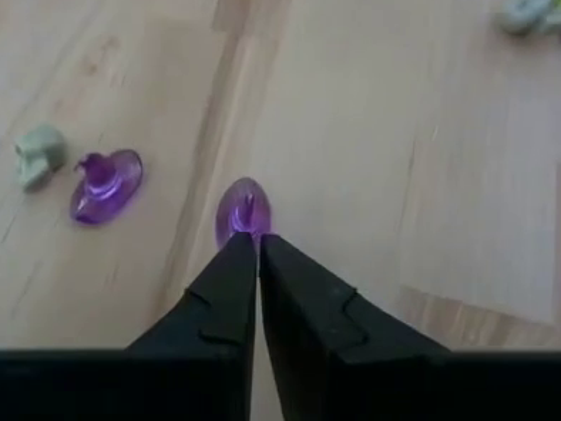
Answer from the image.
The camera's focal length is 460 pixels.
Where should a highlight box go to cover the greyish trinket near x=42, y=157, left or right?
Left
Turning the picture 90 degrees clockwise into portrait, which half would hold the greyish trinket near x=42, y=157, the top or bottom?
Top
